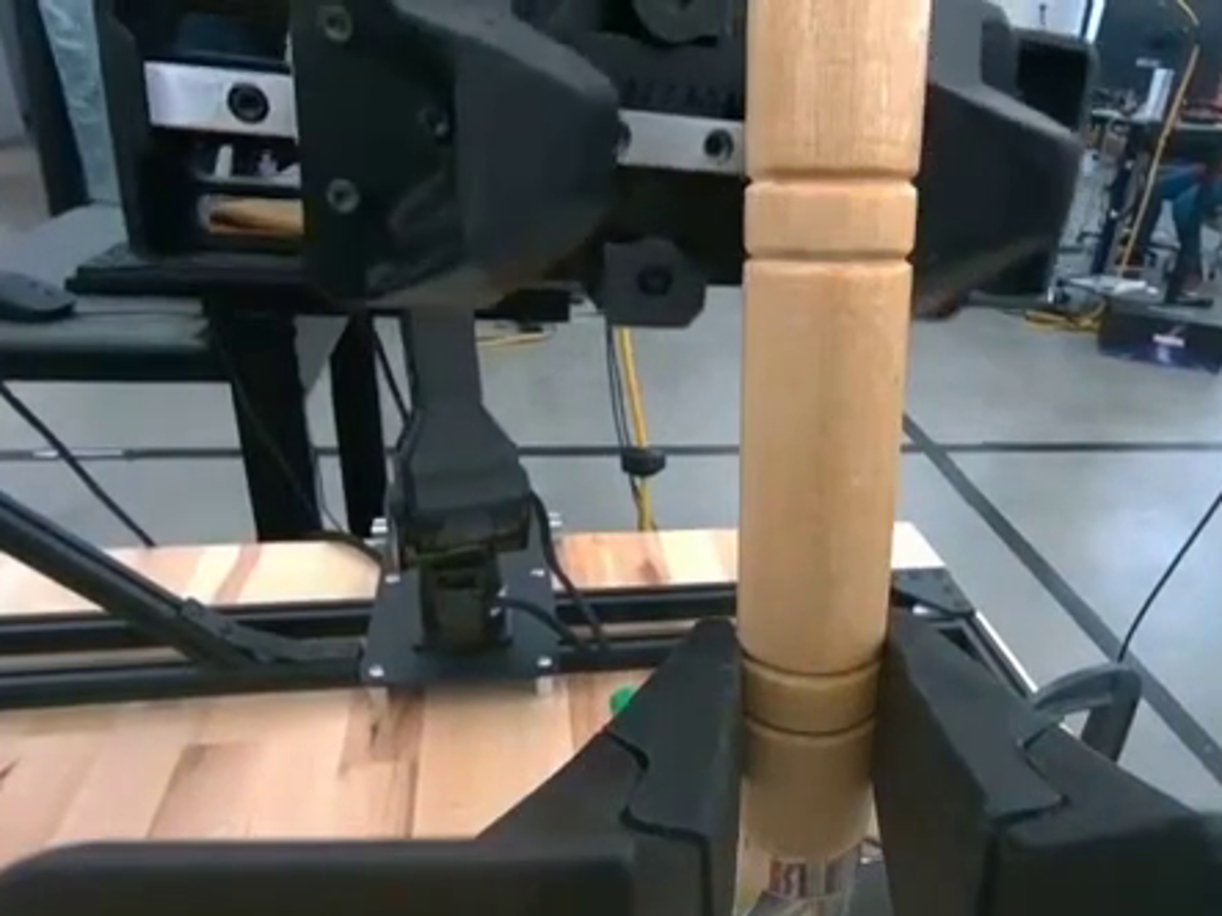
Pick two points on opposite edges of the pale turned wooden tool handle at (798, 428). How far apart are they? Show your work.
True size ≈ 1.6 cm
Endpoints: (744, 427), (898, 431)
Apparent size = √((898 - 744)² + (431 - 427)²) = 154 px
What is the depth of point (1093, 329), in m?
4.53
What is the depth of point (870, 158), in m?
0.08
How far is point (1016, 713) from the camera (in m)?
0.08
